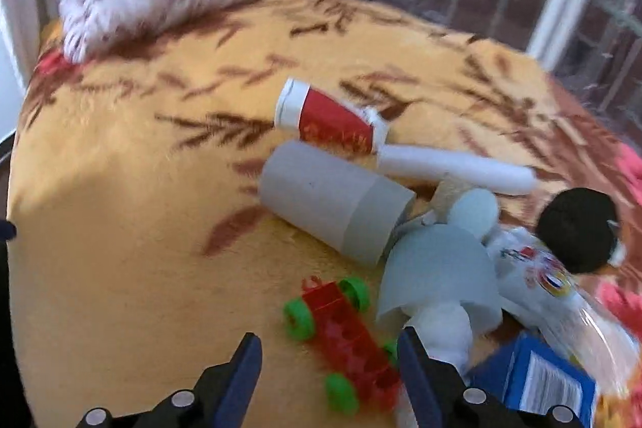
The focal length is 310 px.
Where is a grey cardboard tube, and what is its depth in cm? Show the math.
Location: (331, 208)
Opposite edges: (312, 236), (350, 161)
Size in pixels = √((350 − 312)² + (236 − 161)²) = 84 px
Actual size ≈ 4.4 cm
Distance from the camera = focal length × actual size ÷ size in pixels = 310 × 4.4 ÷ 84 = 16.2 cm
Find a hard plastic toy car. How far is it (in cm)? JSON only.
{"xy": [343, 341], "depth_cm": 13.6}
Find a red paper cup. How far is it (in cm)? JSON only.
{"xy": [327, 116], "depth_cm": 20.5}
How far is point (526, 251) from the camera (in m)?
0.171
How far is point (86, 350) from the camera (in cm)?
11.4
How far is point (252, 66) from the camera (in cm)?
27.9
